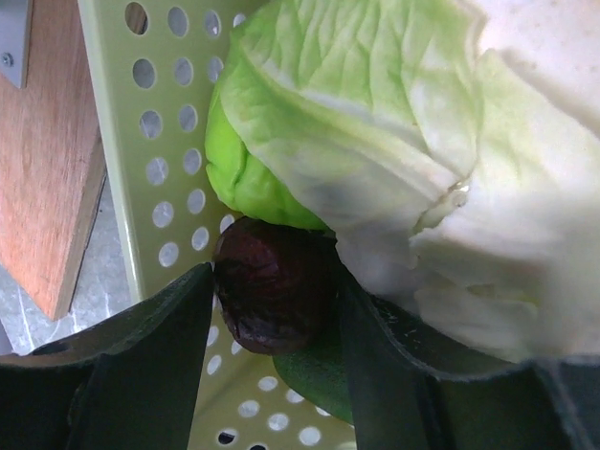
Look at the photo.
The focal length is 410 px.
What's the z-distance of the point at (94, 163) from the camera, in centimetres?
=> 24.2 centimetres.
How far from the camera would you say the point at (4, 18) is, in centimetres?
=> 22.7 centimetres.
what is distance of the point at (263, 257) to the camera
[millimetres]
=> 132 millimetres.
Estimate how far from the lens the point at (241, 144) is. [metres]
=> 0.117 metres.
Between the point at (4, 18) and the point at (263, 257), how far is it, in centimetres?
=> 22.1 centimetres.
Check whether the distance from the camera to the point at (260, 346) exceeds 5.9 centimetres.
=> Yep.
